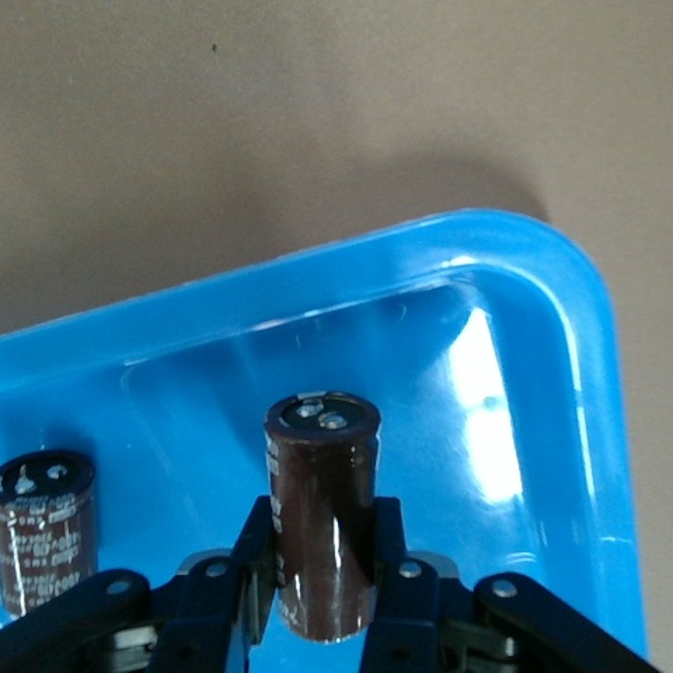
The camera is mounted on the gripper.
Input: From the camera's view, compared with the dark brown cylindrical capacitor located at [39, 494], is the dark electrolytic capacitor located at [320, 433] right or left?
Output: right
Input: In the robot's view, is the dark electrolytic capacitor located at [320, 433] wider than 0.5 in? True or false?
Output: true
